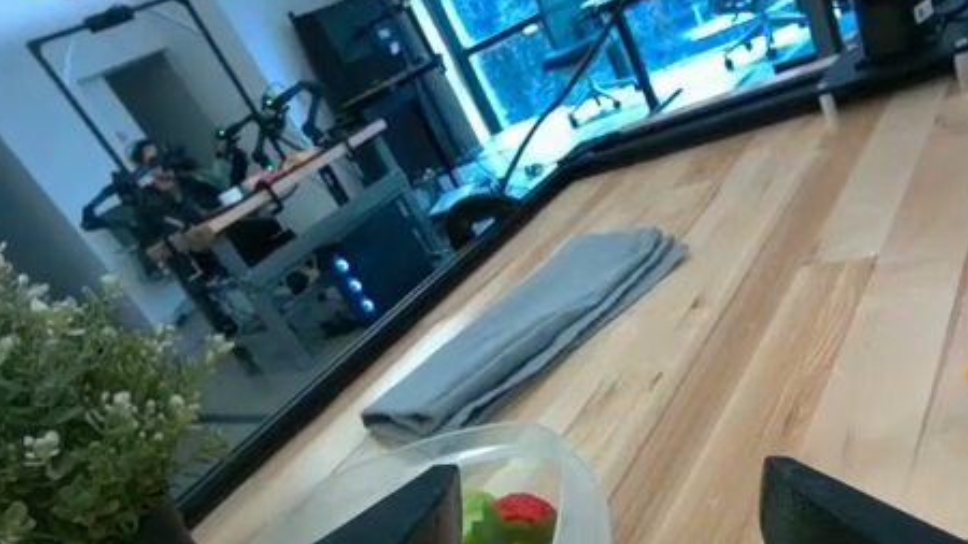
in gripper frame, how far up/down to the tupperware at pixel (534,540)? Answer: down: 97 millimetres
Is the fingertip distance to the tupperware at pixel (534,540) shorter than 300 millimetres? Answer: yes
